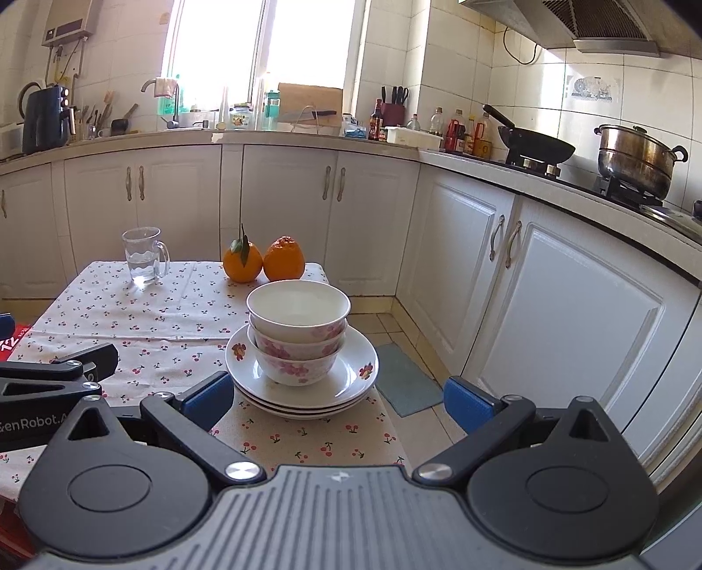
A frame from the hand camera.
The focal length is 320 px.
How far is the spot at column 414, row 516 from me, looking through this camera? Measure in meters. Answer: 0.042
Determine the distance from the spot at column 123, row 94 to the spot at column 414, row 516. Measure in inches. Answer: 79.4
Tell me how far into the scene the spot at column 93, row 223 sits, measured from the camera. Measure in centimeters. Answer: 110.3
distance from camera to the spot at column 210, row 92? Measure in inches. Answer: 55.6
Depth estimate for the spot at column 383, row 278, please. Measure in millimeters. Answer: 1585
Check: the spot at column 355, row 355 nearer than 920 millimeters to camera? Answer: Yes.
